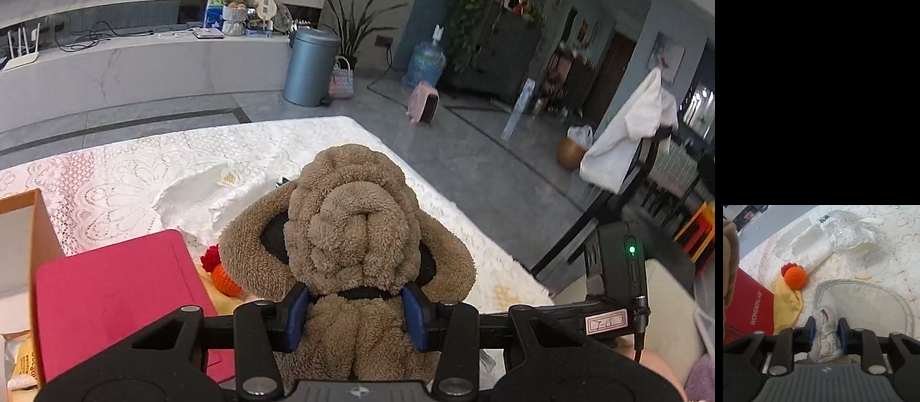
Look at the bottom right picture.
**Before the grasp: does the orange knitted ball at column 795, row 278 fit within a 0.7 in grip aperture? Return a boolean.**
False

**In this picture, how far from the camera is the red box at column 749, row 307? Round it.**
About 10 in.

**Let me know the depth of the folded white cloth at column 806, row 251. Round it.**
About 13 in.

